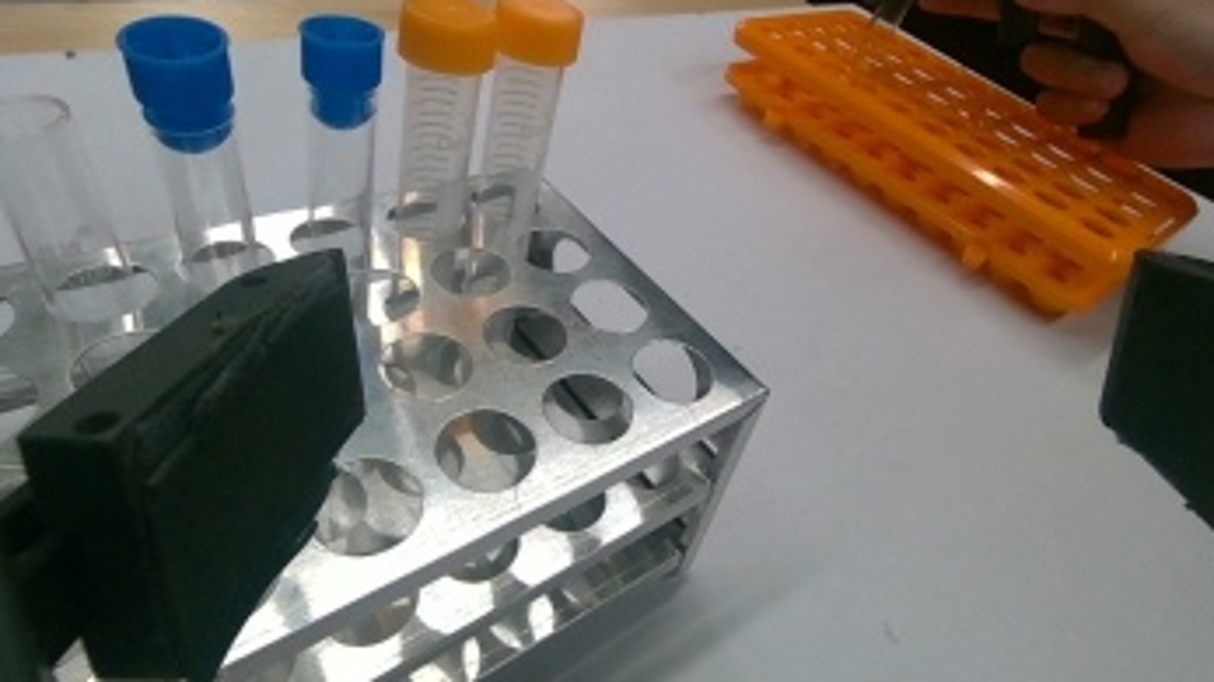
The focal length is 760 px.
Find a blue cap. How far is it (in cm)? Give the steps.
Position in the image: (337, 40)
Edges: (342, 15), (342, 127)
Span in the image = 127 − 15 = 112 px
Actual span ≈ 2.3 cm
Depth = focal length × actual span / span in the image = 760 × 2.3 / 112 = 15.6 cm
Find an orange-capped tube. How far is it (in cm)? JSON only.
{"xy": [540, 22], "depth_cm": 17.1}
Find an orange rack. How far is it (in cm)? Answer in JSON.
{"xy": [1044, 208], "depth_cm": 34.3}
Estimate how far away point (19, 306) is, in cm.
14.1
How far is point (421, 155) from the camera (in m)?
0.17
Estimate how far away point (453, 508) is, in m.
0.13
